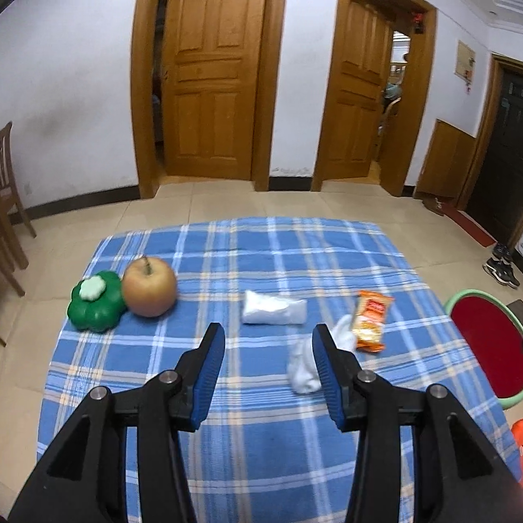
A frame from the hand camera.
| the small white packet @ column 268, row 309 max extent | 0.070 metres |
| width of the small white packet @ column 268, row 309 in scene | 0.032 metres |
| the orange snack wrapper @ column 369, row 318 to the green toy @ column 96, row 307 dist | 0.322 metres |
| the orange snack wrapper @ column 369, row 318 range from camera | 0.269 metres |
